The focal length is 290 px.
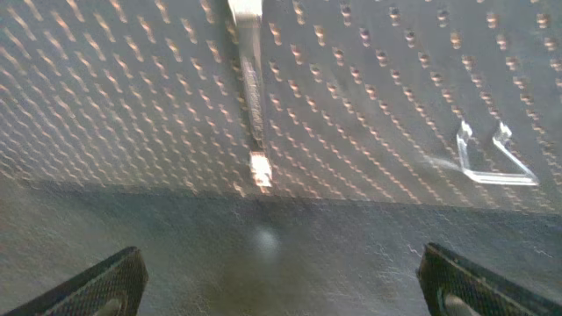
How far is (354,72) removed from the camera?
18.5cm

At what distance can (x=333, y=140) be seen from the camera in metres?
0.23

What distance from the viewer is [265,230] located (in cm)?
28.9

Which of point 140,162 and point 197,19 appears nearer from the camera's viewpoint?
point 197,19

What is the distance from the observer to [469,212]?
11.56 inches

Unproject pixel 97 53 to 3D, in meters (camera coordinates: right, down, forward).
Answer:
(-0.118, -0.070, 0.187)

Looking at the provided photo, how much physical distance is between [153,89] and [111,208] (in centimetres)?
16.5

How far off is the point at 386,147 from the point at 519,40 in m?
0.11

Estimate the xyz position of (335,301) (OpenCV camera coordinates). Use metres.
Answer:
(0.054, 0.127, 0.252)

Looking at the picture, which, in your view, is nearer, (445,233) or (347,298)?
(347,298)

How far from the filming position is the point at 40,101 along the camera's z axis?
226 mm

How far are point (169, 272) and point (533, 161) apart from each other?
333mm

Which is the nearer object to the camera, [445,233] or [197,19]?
[197,19]

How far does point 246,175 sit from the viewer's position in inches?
11.19

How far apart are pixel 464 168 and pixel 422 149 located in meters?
0.05

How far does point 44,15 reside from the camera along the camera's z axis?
16.9 centimetres

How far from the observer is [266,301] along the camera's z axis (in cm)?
25.3

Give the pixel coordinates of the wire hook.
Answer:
(500, 178)
